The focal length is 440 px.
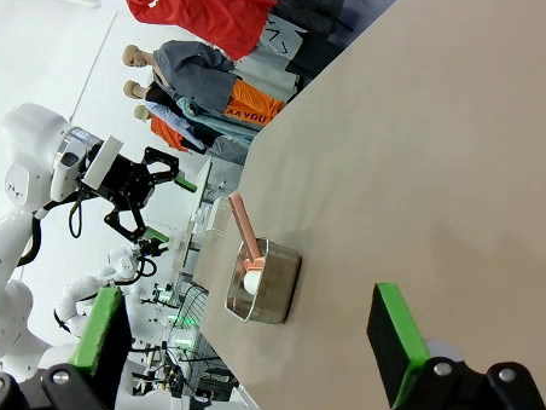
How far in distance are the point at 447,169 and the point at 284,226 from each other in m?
0.421

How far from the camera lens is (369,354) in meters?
0.390

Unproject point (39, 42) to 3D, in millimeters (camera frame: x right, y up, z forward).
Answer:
(-2109, 1442, 3369)

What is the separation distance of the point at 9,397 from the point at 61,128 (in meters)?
0.628

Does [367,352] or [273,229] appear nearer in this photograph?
[367,352]

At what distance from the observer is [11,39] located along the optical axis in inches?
128.48

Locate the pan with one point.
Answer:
(262, 287)

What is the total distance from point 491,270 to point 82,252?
3.990 meters

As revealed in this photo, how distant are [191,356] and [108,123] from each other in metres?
2.406

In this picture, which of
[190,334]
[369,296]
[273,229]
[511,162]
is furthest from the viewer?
[190,334]

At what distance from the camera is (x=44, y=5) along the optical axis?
11.081 ft

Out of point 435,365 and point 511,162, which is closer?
point 435,365

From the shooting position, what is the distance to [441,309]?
0.318 m

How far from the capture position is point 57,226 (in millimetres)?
3709

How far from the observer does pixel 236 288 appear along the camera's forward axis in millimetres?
763

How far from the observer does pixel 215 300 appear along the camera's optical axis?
111.9 cm

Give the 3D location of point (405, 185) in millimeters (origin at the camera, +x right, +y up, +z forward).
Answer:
(132, 18, 423)

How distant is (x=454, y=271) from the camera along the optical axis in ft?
1.036
